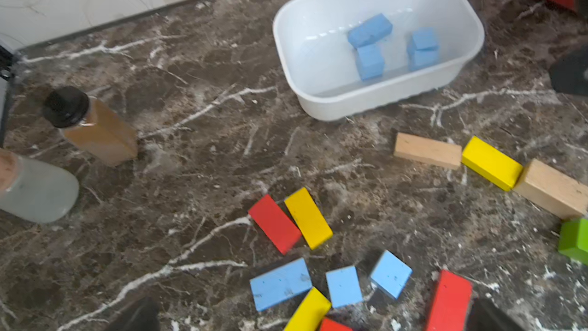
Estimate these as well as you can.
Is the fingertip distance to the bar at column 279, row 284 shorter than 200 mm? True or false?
False
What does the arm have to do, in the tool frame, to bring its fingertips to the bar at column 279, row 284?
33 mm left, 178 mm down, 159 mm forward
